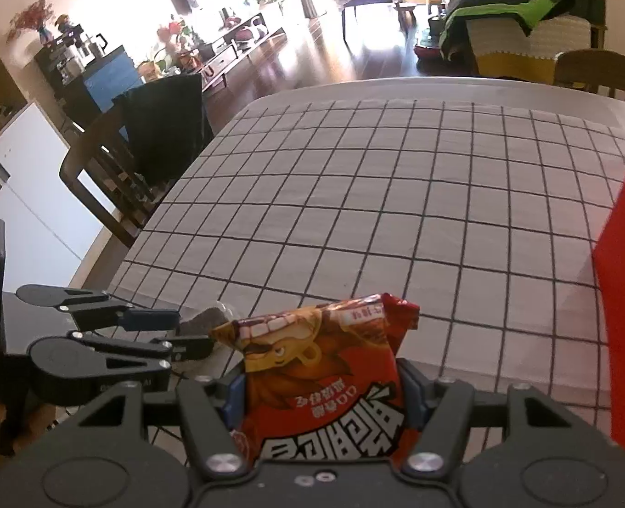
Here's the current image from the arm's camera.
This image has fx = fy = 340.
Measure pixel [177, 408] to the red snack packet @ [324, 376], straight line. Use a full sentence.
The red snack packet @ [324, 376] lies at a distance from pixel [177, 408] of about 5.4cm.
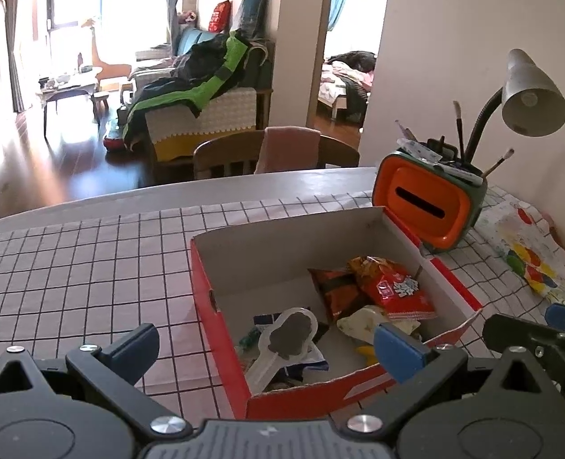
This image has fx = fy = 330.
Measure the checked tablecloth @ [56, 270] to the lamp @ [533, 103], straight line. Use a full sentence.
The lamp @ [533, 103] lies at a distance from the checked tablecloth @ [56, 270] of about 86.1cm.
